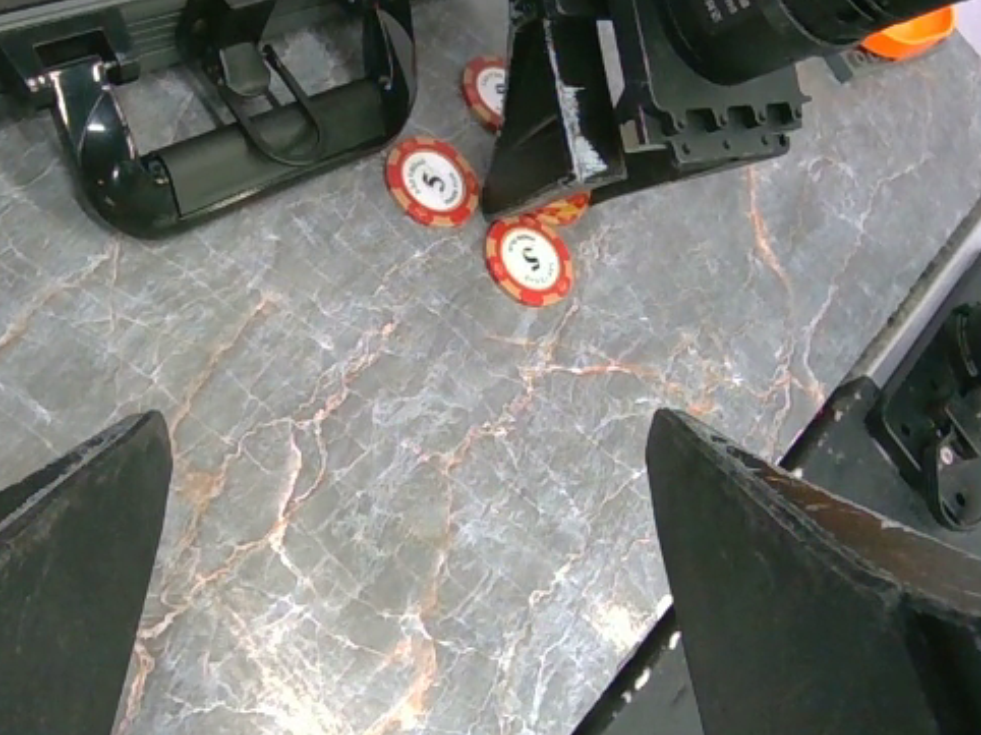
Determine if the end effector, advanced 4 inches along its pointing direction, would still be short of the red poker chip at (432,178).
Yes.

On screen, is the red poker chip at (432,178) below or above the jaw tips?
Above.

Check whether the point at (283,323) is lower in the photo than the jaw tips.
No.

